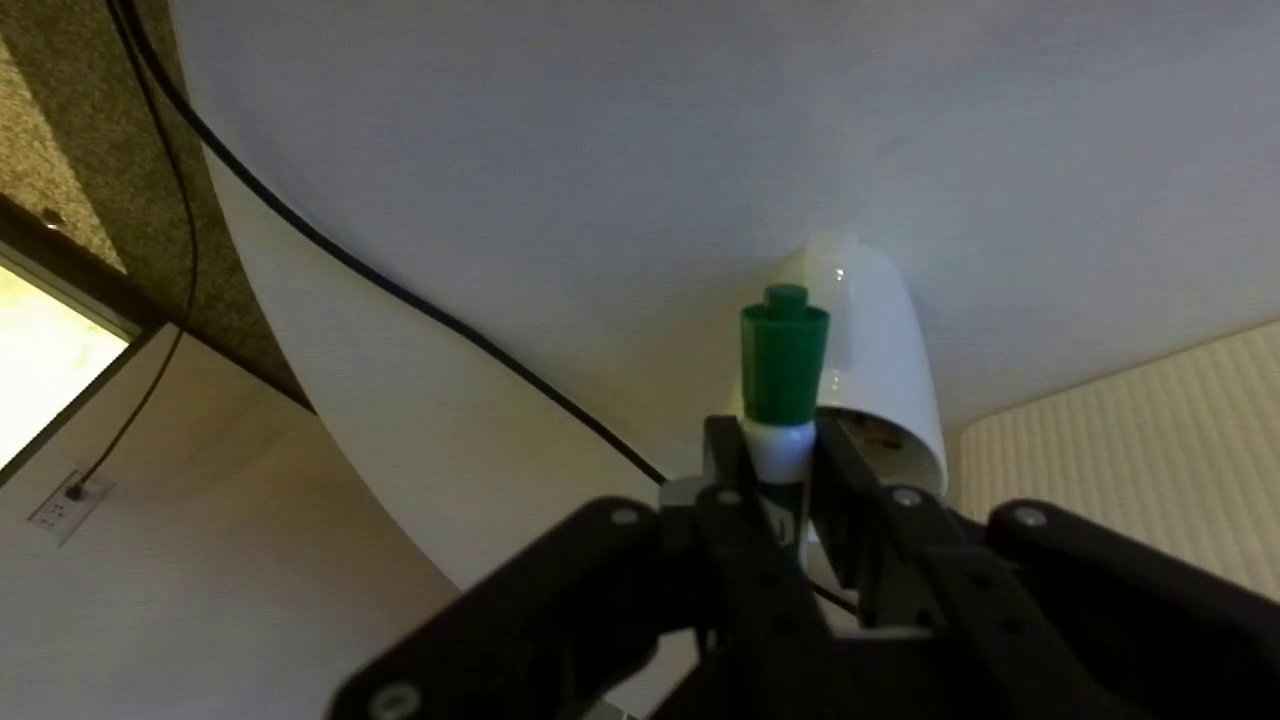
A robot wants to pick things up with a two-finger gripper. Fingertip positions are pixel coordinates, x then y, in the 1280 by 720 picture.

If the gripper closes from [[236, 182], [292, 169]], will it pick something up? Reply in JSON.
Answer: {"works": true}

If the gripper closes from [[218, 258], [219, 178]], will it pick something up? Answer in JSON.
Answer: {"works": false, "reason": "misses"}

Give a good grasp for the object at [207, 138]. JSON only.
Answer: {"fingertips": [[264, 222], [280, 137]]}

